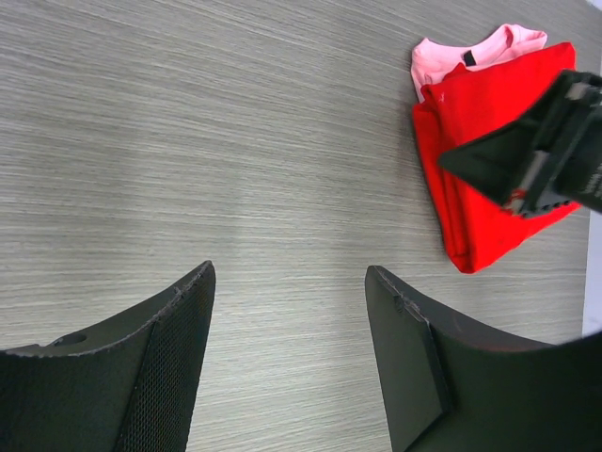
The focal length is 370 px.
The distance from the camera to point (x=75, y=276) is 10.0 inches.
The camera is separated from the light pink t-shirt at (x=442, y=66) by 15.8 inches.
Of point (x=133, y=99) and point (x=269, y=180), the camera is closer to point (x=133, y=99).
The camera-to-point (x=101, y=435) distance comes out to 2.6 inches.
